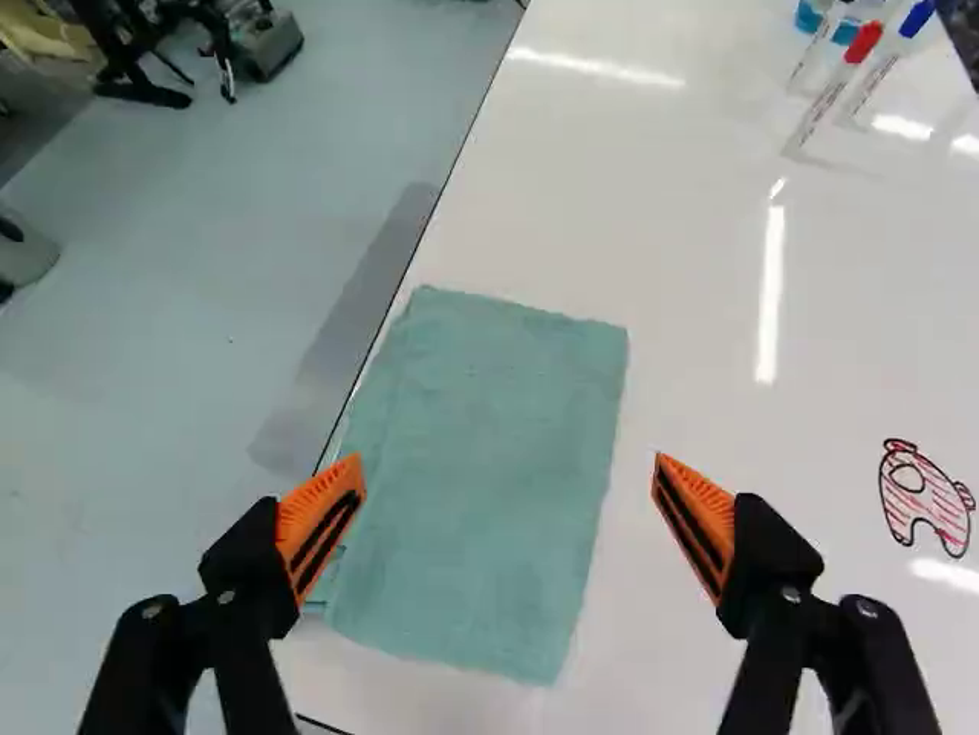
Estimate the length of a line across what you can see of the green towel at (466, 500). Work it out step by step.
Real span ≈ 24.7 cm
Edges: (430, 661), (511, 302)
Span in the image = √((511 - 430)² + (661 - 302)²) = 368 px
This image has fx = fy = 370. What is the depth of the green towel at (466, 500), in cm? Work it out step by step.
Distance from the camera = focal length × real span / span in the image = 370 × 24.7 / 368 = 24.8 cm
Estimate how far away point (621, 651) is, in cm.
21.1
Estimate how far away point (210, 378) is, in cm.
114.3
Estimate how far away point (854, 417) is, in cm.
26.9
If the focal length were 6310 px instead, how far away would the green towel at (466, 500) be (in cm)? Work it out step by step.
Distance from the camera = focal length × real span / span in the image = 6310 × 24.7 / 368 = 423.5 cm
